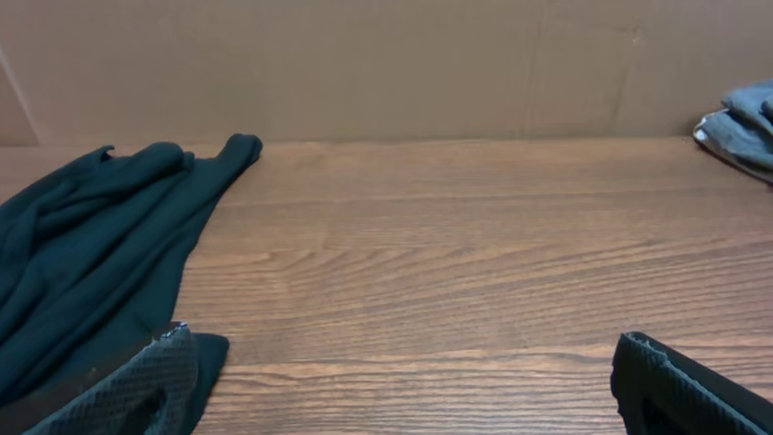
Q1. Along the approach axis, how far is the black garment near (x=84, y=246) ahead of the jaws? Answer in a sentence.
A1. The remaining forward travel before the fingers are even with the black garment near (x=84, y=246) is 24.7 centimetres.

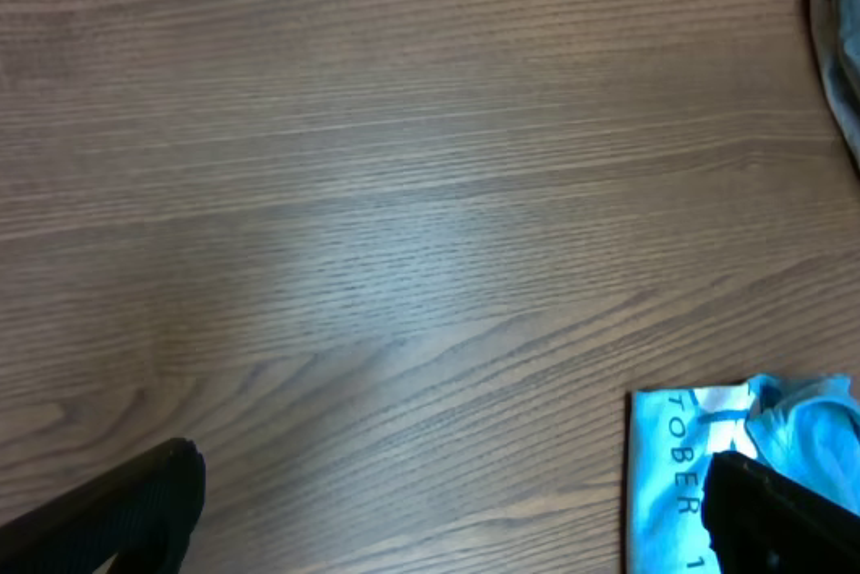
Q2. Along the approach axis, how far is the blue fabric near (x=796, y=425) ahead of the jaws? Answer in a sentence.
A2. The remaining forward travel before the fingers are even with the blue fabric near (x=796, y=425) is 20.2 centimetres.

